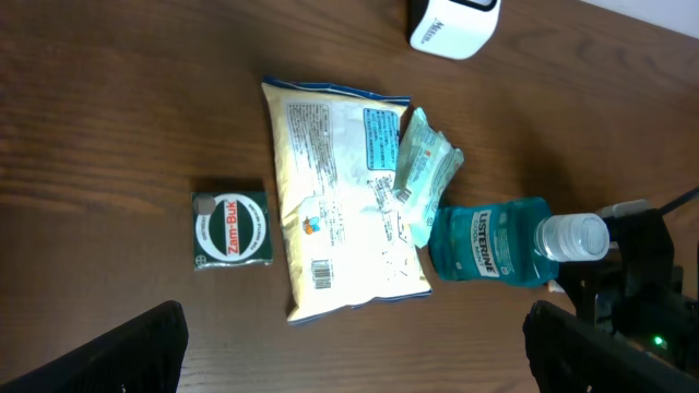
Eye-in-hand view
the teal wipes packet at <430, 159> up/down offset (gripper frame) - Down by 5.3 cm.
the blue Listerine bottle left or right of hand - Right.
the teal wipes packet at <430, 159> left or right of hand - Right.
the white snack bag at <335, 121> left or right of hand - Left.
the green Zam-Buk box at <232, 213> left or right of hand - Left.
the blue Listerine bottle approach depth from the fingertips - 17.3 cm.
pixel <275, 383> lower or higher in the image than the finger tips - Lower.
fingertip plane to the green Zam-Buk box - 18.6 cm.
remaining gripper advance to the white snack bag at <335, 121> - 22.2 cm.
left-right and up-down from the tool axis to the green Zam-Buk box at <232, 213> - Left by 10.0 cm, then down by 6.9 cm.
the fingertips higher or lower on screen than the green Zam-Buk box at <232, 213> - Lower.
